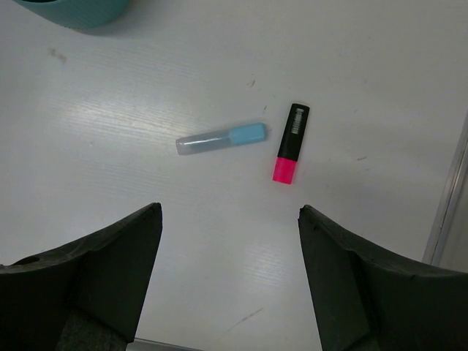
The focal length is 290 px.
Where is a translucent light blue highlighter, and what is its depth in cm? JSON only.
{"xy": [251, 133], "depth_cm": 37.2}
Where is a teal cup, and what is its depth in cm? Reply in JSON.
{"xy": [72, 14], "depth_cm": 30.6}
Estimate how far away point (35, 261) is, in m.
0.076
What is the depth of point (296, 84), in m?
0.379
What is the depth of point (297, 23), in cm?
36.9
